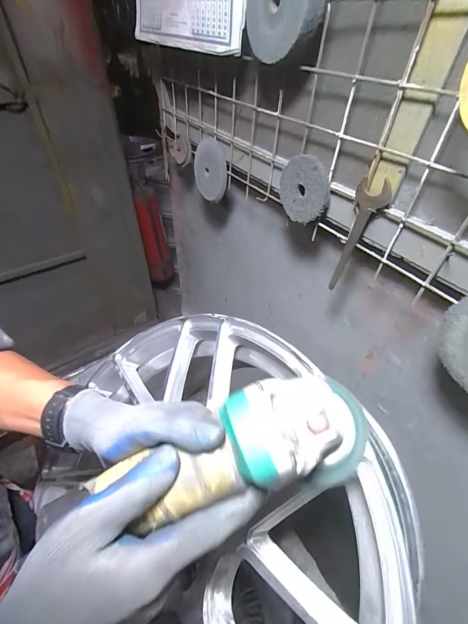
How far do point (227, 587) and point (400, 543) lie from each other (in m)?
0.179

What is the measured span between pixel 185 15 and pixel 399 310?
19.82 inches

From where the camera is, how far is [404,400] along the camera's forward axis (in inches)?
18.29

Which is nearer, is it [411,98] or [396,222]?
[411,98]

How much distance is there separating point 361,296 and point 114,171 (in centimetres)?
109.6

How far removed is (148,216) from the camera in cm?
131.4

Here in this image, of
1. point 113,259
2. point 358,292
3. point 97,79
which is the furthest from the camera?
point 113,259

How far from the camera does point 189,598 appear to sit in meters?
0.316

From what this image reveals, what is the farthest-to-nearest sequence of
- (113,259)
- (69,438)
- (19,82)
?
(113,259)
(19,82)
(69,438)

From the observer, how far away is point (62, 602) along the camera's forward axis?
16.5 cm

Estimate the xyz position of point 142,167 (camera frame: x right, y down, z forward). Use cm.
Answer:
(-48.1, -76.3, 154.9)

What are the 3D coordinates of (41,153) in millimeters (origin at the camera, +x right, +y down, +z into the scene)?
(-646, -532, 983)

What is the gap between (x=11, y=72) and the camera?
30.87 inches

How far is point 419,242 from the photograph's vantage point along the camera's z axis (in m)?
0.316

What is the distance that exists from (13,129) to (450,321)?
123.4cm

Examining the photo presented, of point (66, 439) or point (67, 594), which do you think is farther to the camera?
point (66, 439)

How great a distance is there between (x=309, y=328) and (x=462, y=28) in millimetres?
434

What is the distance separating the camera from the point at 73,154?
1.044 m

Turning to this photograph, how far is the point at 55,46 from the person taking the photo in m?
0.806

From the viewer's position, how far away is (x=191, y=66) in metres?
0.479

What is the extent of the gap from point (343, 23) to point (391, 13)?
0.063 m

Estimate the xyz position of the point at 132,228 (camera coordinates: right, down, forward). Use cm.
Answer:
(-44.0, -36.0, 126.8)

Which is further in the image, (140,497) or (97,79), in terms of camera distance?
(97,79)
